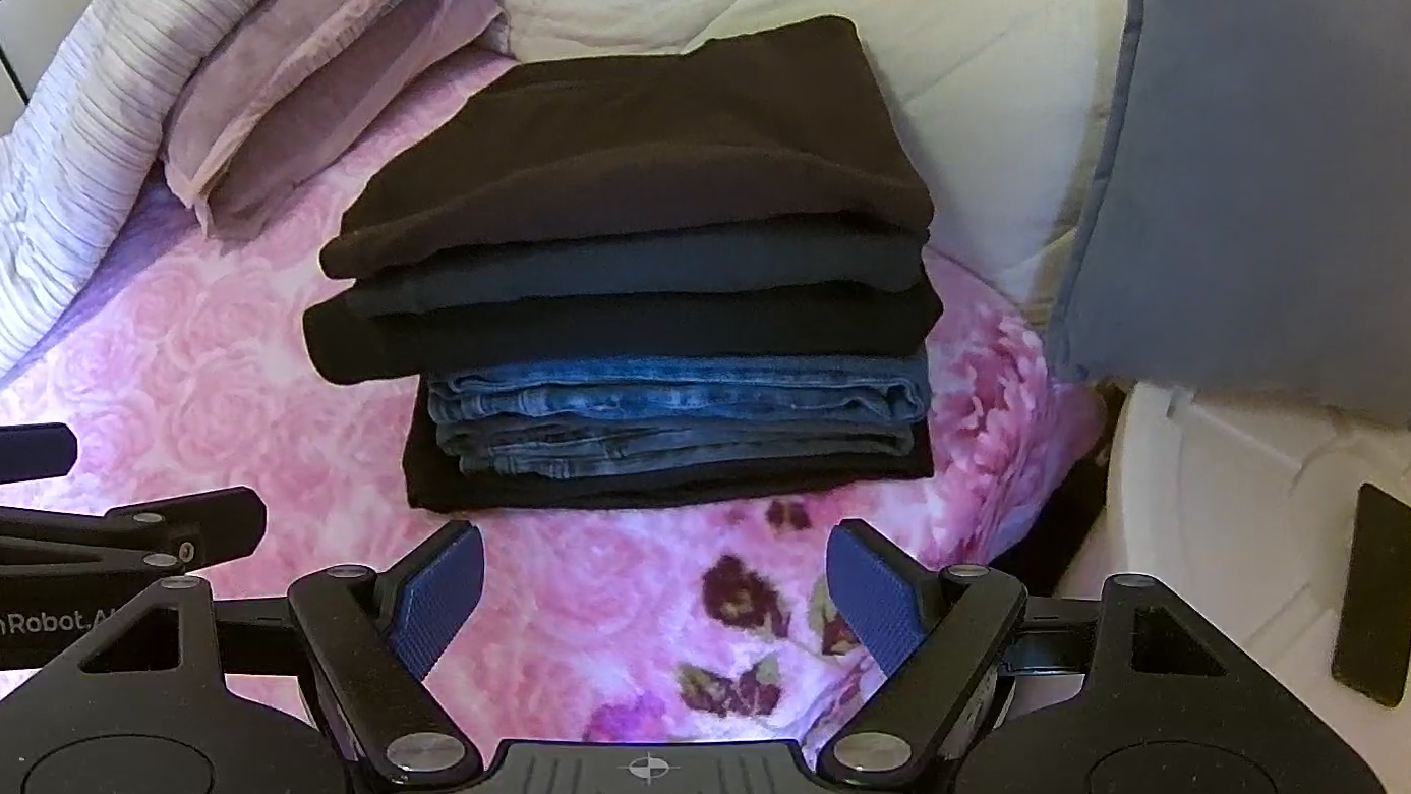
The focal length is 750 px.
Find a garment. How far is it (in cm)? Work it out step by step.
Pixel: (788, 249)
Edges: (376, 275), (920, 250)
Size in the image = sqrt((920 - 376)^2 + (275 - 250)^2) = 545 px
Physical size: about 32.3 cm
Depth = focal length * physical size / size in the image = 750 * 32.3 / 545 = 44.4 cm
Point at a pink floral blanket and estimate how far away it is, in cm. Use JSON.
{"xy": [698, 622], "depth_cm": 46.7}
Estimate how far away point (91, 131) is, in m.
0.695
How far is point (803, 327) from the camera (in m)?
0.443
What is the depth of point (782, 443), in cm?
48.8
